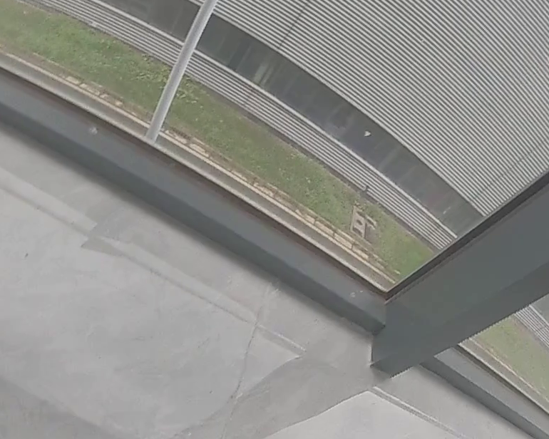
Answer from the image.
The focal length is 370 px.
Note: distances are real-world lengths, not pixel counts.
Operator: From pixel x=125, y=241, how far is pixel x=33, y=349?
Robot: 0.232 meters
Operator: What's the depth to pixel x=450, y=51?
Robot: 0.483 meters
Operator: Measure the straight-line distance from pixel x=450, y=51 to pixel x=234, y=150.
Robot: 0.388 meters
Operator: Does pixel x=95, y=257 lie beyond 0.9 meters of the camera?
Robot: no
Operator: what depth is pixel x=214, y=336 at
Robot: 0.554 meters
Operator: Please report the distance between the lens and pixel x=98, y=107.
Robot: 0.668 meters
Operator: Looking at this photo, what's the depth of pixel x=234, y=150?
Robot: 0.685 meters
